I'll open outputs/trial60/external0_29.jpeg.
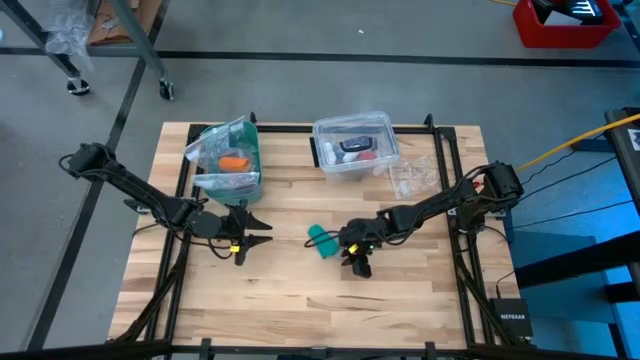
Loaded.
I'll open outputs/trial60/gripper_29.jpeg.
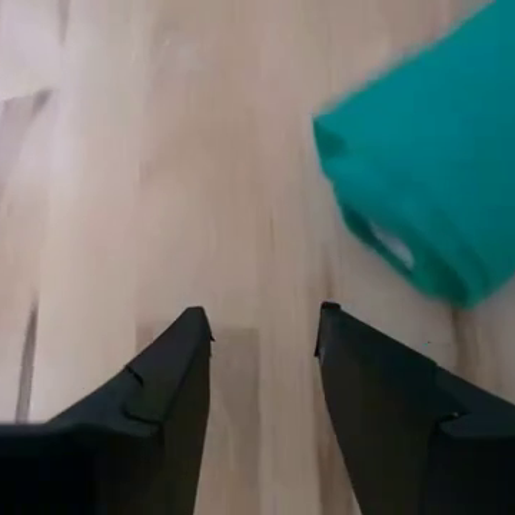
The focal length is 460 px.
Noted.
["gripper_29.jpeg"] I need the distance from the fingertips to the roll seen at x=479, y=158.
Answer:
2.3 inches
